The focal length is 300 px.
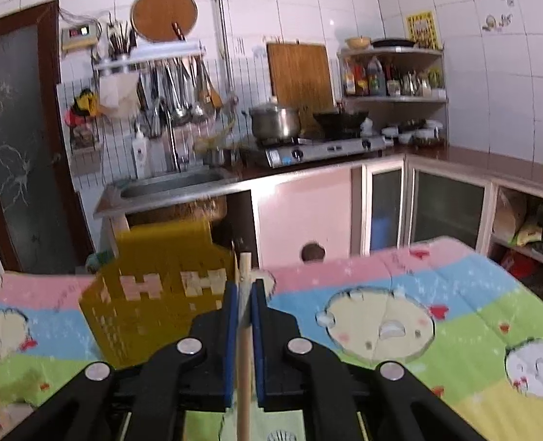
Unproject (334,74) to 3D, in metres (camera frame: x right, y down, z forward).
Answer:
(0.445, -0.974, 1.814)

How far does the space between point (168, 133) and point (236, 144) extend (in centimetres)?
37.5

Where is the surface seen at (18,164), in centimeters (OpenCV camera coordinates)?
(-136.5, -29.9, 116.9)

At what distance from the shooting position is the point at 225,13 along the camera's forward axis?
54.77 inches

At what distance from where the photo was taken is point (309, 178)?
4.370ft

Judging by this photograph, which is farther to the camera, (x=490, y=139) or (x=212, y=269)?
(x=490, y=139)

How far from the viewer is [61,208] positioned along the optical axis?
4.430 feet

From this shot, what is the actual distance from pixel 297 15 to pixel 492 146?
4.858ft

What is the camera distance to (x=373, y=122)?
78.26 inches

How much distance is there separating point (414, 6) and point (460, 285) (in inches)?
84.47

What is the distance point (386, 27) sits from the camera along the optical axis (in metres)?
1.865

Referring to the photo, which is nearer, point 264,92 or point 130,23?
point 130,23

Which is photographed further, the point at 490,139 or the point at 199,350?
the point at 490,139

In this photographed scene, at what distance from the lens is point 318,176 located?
1349 millimetres

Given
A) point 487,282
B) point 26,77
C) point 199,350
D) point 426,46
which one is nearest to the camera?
point 199,350

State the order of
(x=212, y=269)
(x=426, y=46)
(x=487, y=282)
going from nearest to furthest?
(x=212, y=269)
(x=487, y=282)
(x=426, y=46)

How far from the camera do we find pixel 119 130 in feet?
4.461

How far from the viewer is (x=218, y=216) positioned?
123.0 cm

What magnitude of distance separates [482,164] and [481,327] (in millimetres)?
1250

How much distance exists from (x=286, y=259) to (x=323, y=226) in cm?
24.5

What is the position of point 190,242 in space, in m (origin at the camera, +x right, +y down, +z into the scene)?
(-0.083, 0.022, 0.299)

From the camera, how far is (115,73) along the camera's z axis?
117.5cm

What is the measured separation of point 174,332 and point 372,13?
248.6 centimetres
